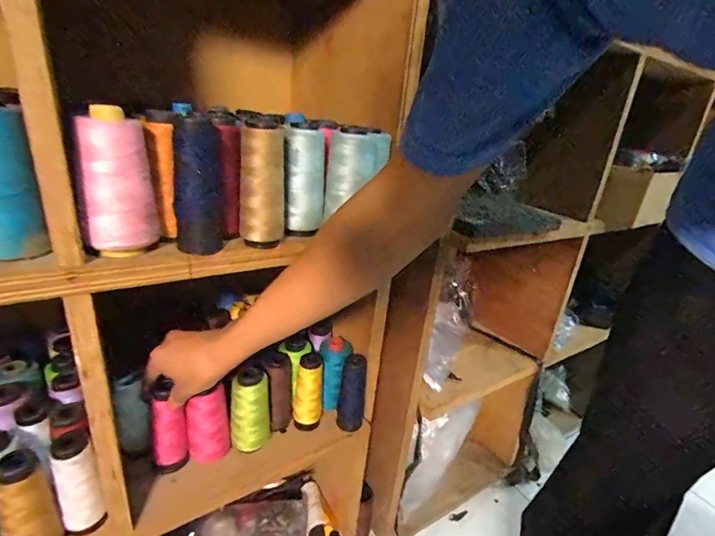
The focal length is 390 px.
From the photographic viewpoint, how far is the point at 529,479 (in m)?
0.95

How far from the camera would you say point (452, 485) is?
2.827 feet

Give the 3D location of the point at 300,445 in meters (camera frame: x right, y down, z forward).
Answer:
(-0.083, 0.255, 0.563)

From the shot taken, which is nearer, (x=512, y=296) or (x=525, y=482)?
(x=512, y=296)

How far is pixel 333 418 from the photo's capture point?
1.965 ft

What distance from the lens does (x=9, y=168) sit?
274 millimetres

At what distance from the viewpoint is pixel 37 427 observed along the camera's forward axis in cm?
41.4

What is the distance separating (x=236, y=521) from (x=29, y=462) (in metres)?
0.41

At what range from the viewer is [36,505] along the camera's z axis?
14.46 inches

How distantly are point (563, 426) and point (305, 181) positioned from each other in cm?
109.5

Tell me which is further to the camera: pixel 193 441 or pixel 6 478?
pixel 193 441

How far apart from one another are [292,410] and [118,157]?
1.379 feet

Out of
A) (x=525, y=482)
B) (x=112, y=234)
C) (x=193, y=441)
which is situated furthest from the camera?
(x=525, y=482)

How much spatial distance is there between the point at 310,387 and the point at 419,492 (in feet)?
1.42

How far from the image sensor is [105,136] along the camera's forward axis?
0.28 m

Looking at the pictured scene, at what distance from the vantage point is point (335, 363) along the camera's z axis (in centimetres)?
57.7

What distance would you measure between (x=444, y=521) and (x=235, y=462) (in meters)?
0.57

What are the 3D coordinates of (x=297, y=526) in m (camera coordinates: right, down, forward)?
(-0.105, 0.451, 0.683)

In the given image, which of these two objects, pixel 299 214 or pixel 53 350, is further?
pixel 53 350

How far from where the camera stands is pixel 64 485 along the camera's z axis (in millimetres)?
384

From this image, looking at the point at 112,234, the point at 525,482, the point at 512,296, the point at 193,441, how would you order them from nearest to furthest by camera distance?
the point at 112,234 → the point at 193,441 → the point at 512,296 → the point at 525,482

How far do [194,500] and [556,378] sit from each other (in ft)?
3.24

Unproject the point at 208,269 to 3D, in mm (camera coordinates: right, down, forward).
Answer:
(-138, 2, 360)
